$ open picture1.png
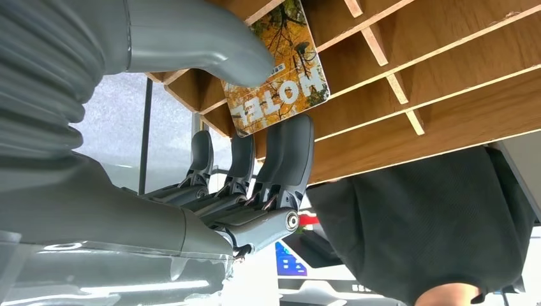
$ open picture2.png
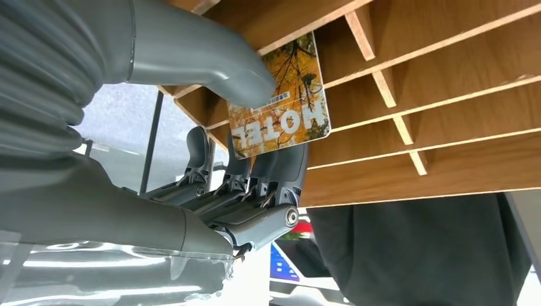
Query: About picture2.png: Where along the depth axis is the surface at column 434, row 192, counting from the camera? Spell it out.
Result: Thirteen centimetres.
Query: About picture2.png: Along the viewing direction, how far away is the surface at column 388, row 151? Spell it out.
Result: Thirteen centimetres.
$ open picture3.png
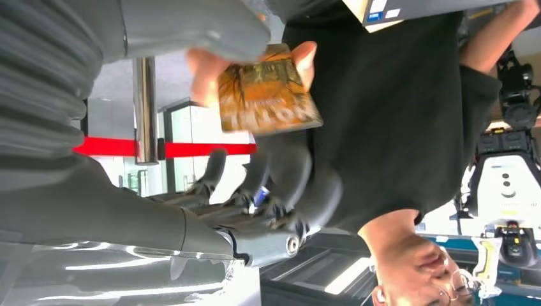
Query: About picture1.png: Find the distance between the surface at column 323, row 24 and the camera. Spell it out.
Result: Eleven centimetres.
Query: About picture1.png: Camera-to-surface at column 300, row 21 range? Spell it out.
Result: Eleven centimetres.
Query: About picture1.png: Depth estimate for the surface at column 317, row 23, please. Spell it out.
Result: Twelve centimetres.
